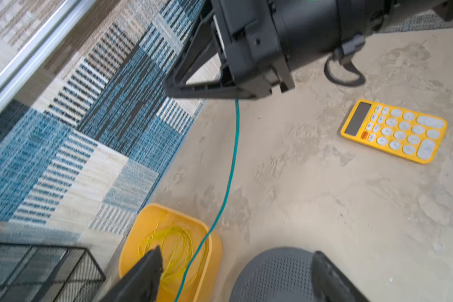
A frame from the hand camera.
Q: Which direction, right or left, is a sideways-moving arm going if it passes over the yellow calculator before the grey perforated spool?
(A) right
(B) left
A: (B)
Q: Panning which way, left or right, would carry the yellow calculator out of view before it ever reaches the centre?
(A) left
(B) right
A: (A)
